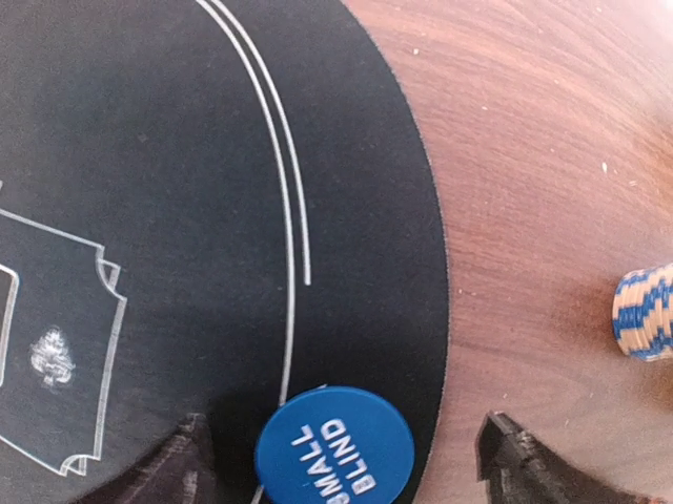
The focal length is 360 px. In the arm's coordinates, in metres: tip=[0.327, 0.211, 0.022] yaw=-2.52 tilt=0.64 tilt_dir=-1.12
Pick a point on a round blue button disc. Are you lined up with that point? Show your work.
Round blue button disc: at (338, 446)
Where the gripper would land if lowered straight down: (345, 435)
Gap right in the image ≈ -0.002 m
Gap up in the image ≈ -0.004 m
Image right, in the arm's axes = (cos(yaw), sin(yaw)) = (cos(-2.52), sin(-2.52)) = (-0.813, -0.582)
Image up, in the arm's axes = (-sin(yaw), cos(yaw)) = (0.582, -0.813)
Move = gap right × image right + gap up × image up = -0.002 × (-0.813, -0.582) + (-0.004) × (0.582, -0.813) = (-0.001, 0.004) m
New position = tip + move = (0.327, 0.211) + (-0.001, 0.004) = (0.326, 0.215) m
Distance to move = √((-0.001)² + 0.004²) = 0.004 m
Lined up (within 0.02 m)? 0.004 < 0.02, so yes
